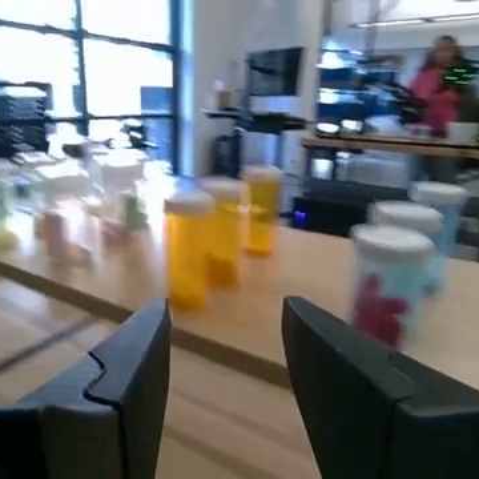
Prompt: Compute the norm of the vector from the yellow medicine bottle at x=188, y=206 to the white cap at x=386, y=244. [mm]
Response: 94 millimetres.

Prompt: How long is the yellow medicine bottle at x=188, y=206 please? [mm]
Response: 62 millimetres.

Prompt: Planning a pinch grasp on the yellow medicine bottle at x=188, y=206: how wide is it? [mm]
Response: 20 millimetres.

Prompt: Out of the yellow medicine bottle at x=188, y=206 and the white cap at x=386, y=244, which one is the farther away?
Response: The yellow medicine bottle.

